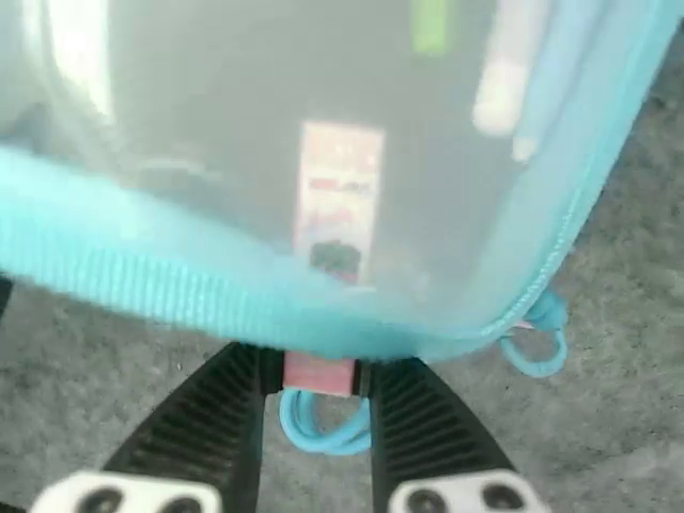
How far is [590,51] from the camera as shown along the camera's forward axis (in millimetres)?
145

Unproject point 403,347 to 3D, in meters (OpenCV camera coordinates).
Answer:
(0.012, 0.022, 0.118)

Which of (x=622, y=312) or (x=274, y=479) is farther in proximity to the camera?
(x=274, y=479)

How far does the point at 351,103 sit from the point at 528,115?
0.055 metres

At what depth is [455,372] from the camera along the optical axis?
0.200 m

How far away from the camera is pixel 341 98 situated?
0.148m

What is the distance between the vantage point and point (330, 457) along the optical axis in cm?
21.6

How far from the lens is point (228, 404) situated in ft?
0.307

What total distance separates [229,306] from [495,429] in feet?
0.519

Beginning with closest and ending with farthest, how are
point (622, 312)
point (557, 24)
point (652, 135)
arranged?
point (557, 24), point (652, 135), point (622, 312)

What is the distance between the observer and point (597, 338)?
19.5 centimetres

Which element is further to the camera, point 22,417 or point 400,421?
point 22,417

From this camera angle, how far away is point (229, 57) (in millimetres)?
145

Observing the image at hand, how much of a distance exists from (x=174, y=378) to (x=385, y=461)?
0.139 meters

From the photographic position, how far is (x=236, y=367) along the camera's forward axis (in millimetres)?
103

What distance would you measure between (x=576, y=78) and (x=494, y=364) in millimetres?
112

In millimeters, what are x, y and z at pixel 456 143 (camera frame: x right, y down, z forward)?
(33, -36, 153)
